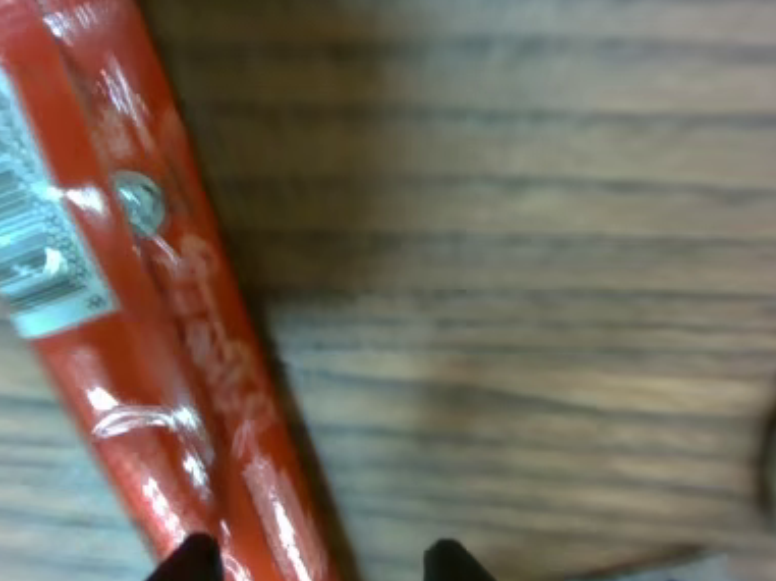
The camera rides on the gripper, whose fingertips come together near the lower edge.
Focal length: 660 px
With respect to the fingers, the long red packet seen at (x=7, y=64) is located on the left.
